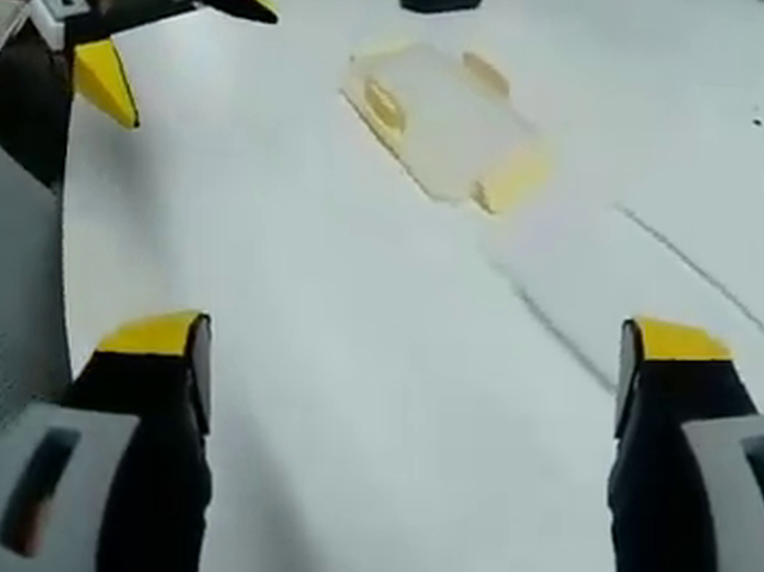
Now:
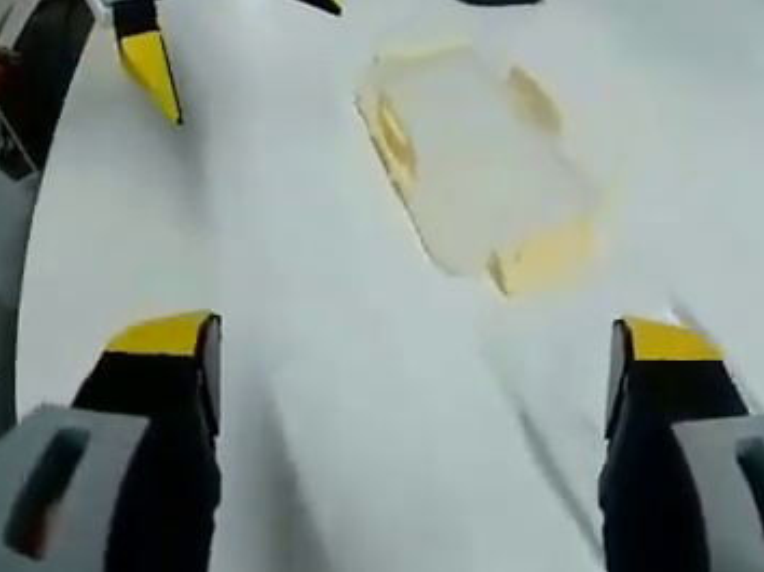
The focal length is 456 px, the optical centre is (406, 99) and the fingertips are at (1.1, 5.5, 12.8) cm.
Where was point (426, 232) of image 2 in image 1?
[417, 173]
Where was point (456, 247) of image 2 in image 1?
[444, 181]
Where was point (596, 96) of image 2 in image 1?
[538, 72]
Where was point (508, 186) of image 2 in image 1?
[478, 138]
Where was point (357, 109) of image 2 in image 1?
[343, 95]
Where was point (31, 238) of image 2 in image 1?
[66, 231]
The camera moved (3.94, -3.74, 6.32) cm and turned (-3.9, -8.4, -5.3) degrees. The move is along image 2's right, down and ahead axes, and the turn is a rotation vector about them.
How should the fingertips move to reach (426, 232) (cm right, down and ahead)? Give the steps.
Same point in image 1: (417, 173)
Lens distortion: small
Corrected for the turn = (417, 173) rotated by (3.9, 8.4, 5.3) degrees = (479, 146)
Disparity in y = 146 - 232 = -86 px
Pixels from centre = 146 - 99 = 47 px
Depth = (focal length * move down - pixels from centre * move ahead) / disparity = (456 * (-3.74) - 47 * 6.32) / (-86) = (-1705.44 - 297.04) / (-86) = -2002.48 / (-86) = 23.3 cm
Right of the camera ~ 1.1 cm
Down from the camera ~ 7.0 cm
From the fingertips = (right, down, depth) - fingertips = (1.1, 7.0, 23.3) - (1.1, 5.5, 12.8) = (0.0, 1.5, 10.5) cm
Would the fingertips close on that exact spot? no
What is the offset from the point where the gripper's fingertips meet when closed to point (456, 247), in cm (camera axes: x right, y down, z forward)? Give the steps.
Same point in image 1: (444, 181)
Lens distortion: small
Corrected for the turn = (444, 181) rotated by (3.9, 8.4, 5.3) degrees = (505, 157)
Disparity in y = 157 - 247 = -90 px
Pixels from centre = 157 - 99 = 58 px
Depth = (focal length * move down - pixels from centre * move ahead) / disparity = (456 * (-3.74) - 58 * 6.32) / (-90) = (-1705.44 - 366.56) / (-90) = -2072 / (-90) = 23.0 cm
Right of the camera ~ 2.7 cm
Down from the camera ~ 7.8 cm
From the fingertips = (right, down, depth) - fingertips = (2.7, 7.8, 23.0) - (1.1, 5.5, 12.8) = (1.6, 2.3, 10.2) cm
Would the fingertips close on that exact spot? no
